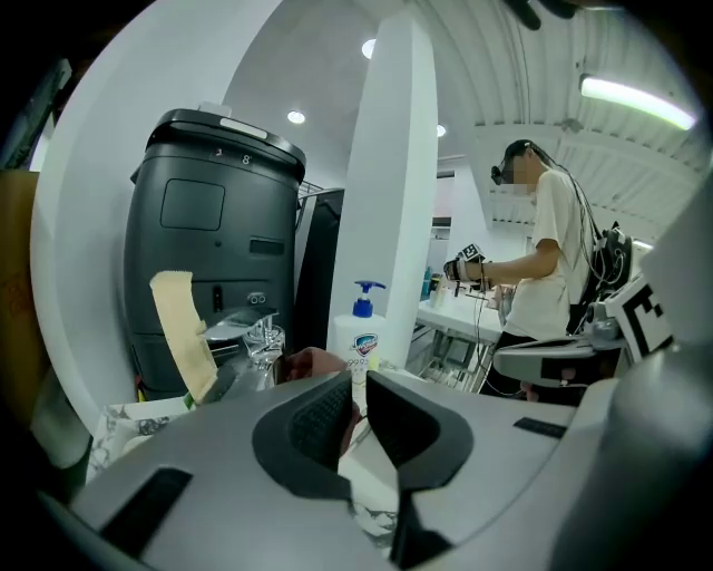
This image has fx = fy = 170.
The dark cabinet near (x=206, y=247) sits 340 millimeters from the camera.
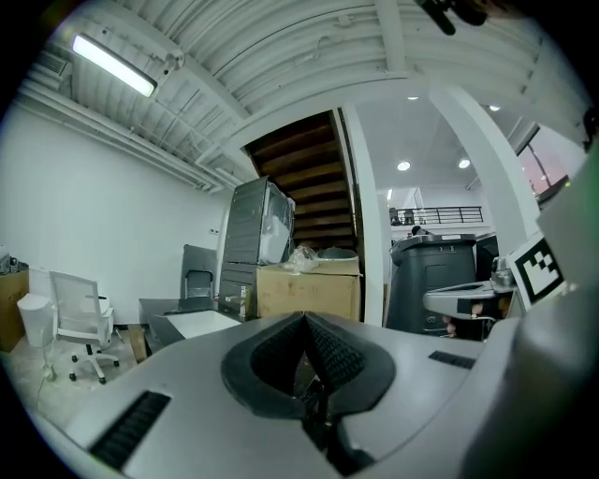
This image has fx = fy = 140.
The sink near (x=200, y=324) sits 538 millimeters from the camera.
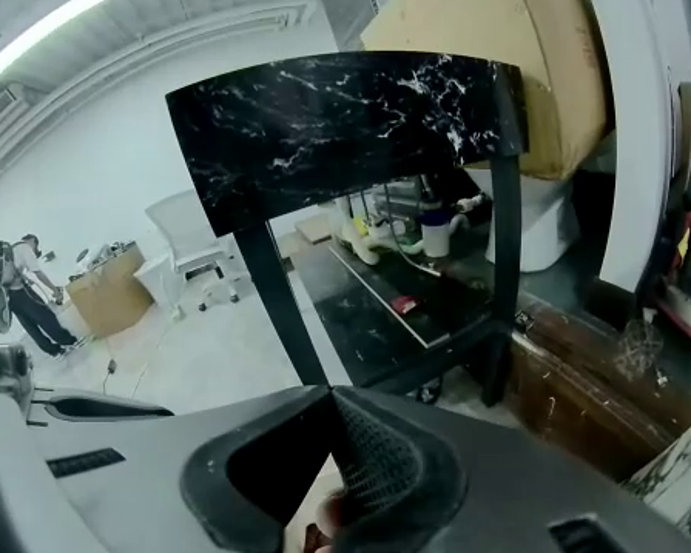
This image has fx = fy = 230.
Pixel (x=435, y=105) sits 243 millimeters from the camera.
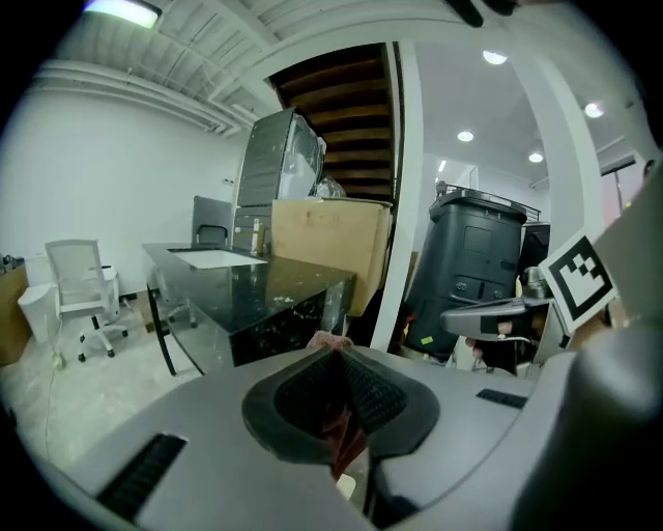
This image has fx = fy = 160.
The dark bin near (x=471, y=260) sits 646 millimeters from the camera.
